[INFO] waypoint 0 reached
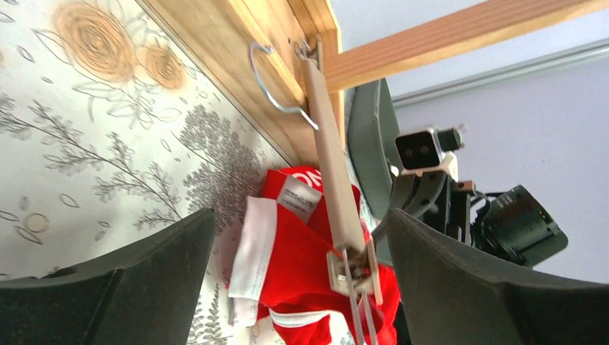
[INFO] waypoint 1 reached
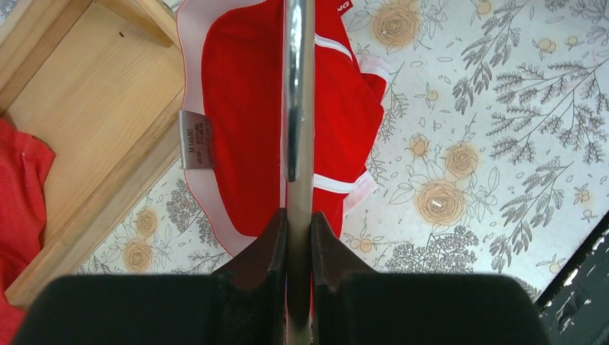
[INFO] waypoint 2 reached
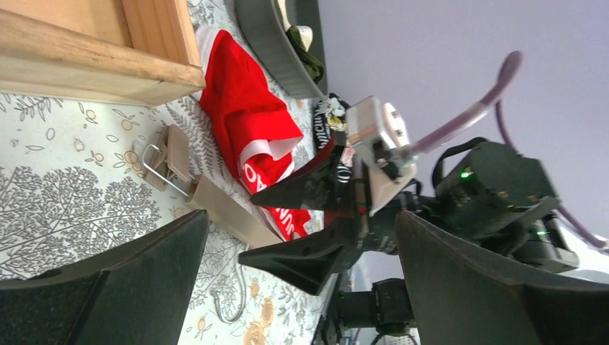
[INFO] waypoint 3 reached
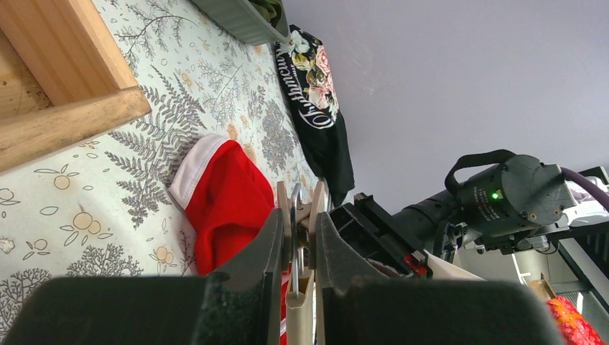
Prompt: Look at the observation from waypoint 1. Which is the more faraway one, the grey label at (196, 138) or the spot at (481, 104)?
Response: spot at (481, 104)

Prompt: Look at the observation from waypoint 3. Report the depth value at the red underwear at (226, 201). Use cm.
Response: 25.5

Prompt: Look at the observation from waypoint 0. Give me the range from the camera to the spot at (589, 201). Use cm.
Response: 66.9

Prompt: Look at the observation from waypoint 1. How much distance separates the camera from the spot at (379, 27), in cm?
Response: 29.7

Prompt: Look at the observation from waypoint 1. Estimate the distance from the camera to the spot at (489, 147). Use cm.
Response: 27.1

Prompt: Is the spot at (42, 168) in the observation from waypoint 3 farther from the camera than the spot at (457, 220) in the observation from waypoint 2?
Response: no

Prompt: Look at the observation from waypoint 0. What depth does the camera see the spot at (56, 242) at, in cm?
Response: 12.2

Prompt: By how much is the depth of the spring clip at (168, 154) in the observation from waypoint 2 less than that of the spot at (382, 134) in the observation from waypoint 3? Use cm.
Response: 56.2

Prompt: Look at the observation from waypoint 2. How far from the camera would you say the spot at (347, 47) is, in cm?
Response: 74.4

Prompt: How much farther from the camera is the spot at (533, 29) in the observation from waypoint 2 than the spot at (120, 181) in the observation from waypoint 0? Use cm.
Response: 49.3

